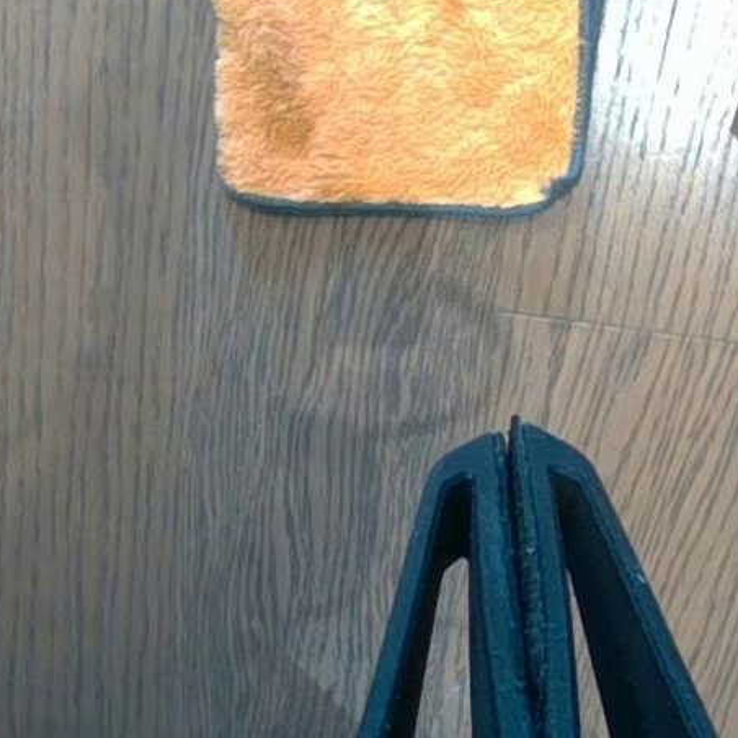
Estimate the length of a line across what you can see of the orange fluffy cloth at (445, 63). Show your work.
Real size ≈ 13.9 cm
Edges: (216, 63), (588, 63)
Size in pixels = 588 - 216 = 372 px
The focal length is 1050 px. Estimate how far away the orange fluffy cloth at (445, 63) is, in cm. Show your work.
Distance from the camera = focal length · real size / size in pixels = 1050 · 13.9 / 372 = 39.2 cm
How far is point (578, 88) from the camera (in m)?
0.390
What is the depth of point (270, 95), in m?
0.397
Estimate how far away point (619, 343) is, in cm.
43.2
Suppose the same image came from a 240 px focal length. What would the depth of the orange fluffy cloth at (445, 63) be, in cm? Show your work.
Distance from the camera = focal length · real size / size in pixels = 240 · 13.9 / 372 = 9.0 cm
